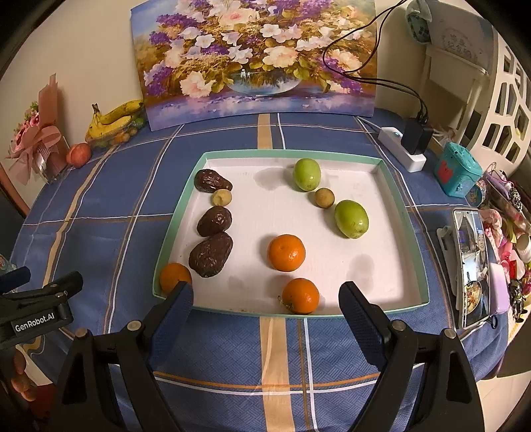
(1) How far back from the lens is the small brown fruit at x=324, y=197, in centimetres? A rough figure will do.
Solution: It's about 25 centimetres away.
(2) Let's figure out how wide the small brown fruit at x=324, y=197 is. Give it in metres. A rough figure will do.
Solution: Maybe 0.03 metres.
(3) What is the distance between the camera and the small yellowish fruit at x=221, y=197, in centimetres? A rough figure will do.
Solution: Around 26 centimetres.
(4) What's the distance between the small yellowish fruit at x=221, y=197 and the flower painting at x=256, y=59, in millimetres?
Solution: Close to 346 millimetres.
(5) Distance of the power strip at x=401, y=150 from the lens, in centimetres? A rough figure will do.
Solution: Close to 31 centimetres.
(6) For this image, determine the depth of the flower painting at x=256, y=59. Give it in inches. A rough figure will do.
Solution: That's 13 inches.
